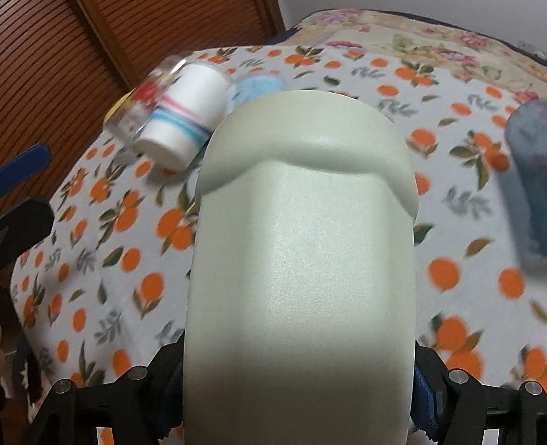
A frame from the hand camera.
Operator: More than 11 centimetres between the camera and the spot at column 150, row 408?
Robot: no
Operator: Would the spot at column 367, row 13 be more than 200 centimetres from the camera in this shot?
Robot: no
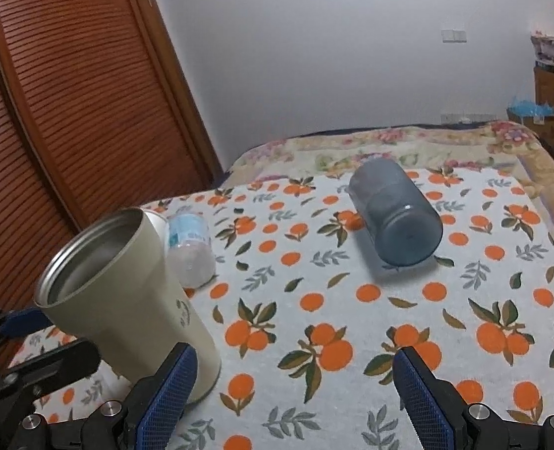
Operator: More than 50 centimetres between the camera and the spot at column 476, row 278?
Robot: no
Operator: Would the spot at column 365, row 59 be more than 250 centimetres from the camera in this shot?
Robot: no
